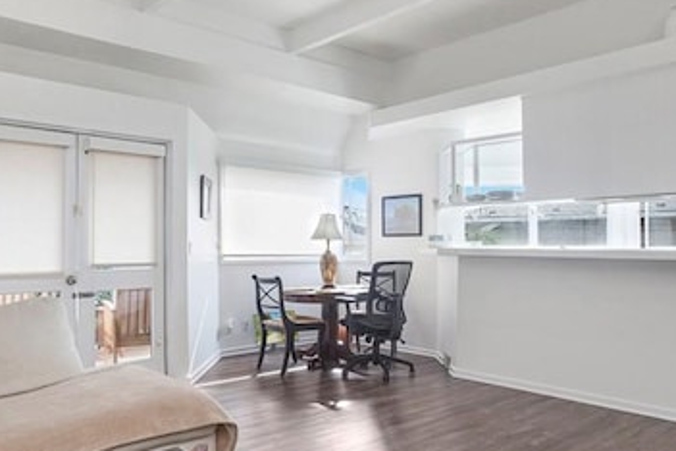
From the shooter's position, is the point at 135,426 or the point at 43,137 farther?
the point at 43,137

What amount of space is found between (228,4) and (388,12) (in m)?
1.35

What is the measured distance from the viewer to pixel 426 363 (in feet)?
19.2

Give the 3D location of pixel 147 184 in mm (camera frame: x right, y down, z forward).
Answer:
(-1594, -340, 4537)

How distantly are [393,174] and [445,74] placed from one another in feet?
3.99

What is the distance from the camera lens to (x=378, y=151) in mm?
6859

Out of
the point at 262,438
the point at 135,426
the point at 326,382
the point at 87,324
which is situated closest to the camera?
the point at 135,426

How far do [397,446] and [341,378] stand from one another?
5.70 ft

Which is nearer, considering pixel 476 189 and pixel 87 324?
pixel 87 324

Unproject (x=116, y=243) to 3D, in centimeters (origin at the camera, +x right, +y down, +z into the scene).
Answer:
(-178, 15, 432)

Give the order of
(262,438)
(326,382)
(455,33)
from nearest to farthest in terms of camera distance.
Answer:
(262,438)
(326,382)
(455,33)

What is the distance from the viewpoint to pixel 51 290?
3924 mm

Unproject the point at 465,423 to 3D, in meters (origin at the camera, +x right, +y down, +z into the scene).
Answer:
(0.83, 1.33, 3.88)

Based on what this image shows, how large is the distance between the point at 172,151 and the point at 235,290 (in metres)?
1.99

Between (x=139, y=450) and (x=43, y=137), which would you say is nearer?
(x=139, y=450)

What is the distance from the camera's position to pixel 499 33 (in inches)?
226

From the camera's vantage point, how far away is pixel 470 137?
6.03 metres

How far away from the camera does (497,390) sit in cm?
482

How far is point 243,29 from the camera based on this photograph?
5.09 meters

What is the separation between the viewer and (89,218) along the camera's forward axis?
4.16 metres

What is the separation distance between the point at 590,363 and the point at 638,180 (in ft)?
4.66

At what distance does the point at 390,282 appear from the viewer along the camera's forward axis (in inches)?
217

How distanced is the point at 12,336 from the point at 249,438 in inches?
59.5
